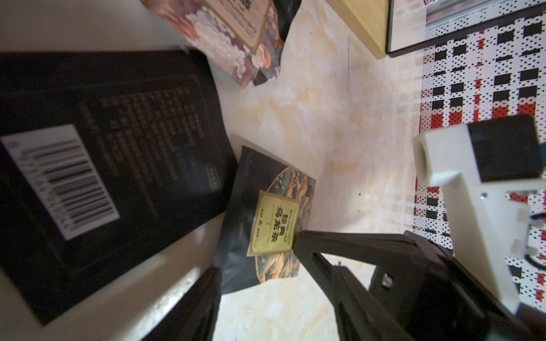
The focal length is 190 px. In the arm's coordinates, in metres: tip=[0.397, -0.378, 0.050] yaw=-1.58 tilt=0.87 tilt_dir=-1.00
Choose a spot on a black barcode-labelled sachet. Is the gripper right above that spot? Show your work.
Black barcode-labelled sachet: pixel (48, 153)
Where the gripper would land: (239, 254)
Gap right in the image ≈ -0.075 m
Gap up in the image ≈ 0.056 m
Image right, in the arm's axes = (cos(yaw), sin(yaw)) = (cos(-1.58), sin(-1.58)) = (-0.009, -1.000)
Image up, in the arm's axes = (-sin(yaw), cos(yaw)) = (1.000, -0.009)
Move = gap right × image right + gap up × image up = -0.075 × (-0.009, -1.000) + 0.056 × (1.000, -0.009) = (0.057, 0.074) m
Goal = tip + move = (0.397, -0.378) + (0.057, 0.074) = (0.454, -0.304) m
Distance to move = √(0.057² + 0.074²) = 0.093 m
Lined up (within 0.02 m)? 0.093 ≥ 0.02, so no
